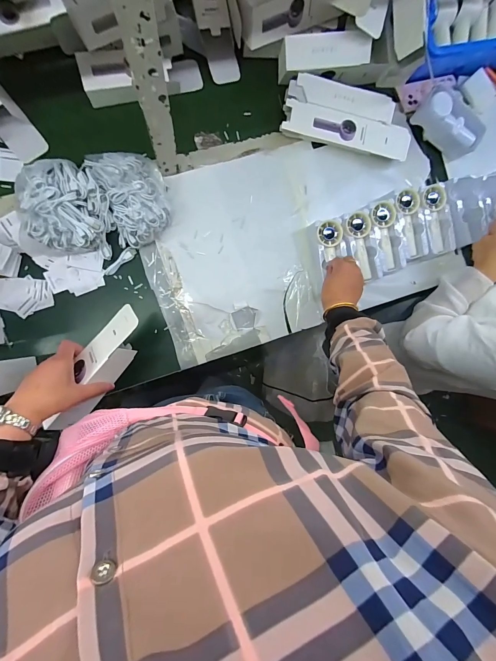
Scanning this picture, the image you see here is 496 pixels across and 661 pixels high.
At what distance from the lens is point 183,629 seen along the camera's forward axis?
144 mm

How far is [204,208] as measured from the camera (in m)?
0.668

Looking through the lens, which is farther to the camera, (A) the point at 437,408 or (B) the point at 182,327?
(A) the point at 437,408

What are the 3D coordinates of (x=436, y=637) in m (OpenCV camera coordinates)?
(0.078, 0.127, 0.126)

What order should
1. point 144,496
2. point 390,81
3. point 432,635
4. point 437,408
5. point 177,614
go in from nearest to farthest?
point 432,635
point 177,614
point 144,496
point 390,81
point 437,408

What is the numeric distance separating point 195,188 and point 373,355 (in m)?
0.508

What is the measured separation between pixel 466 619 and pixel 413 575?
23 millimetres

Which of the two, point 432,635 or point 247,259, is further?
point 247,259

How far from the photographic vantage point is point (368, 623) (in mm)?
136

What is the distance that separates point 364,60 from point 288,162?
0.860 feet

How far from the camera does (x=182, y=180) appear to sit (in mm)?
657

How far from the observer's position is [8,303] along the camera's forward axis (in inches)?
24.44

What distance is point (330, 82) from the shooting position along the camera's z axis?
0.655 m

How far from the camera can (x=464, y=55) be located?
736mm

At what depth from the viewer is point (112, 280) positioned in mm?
646

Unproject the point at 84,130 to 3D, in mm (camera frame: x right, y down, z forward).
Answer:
(-368, -451, 689)

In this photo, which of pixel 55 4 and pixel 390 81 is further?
pixel 390 81

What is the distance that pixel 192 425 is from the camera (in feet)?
1.188

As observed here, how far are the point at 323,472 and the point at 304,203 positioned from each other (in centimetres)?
63.5

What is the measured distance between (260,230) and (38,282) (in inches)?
18.76

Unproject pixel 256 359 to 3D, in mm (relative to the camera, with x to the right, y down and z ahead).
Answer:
(38, 133, 1422)

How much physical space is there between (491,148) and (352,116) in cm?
42.2

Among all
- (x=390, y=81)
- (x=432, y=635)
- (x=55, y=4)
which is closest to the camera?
(x=432, y=635)
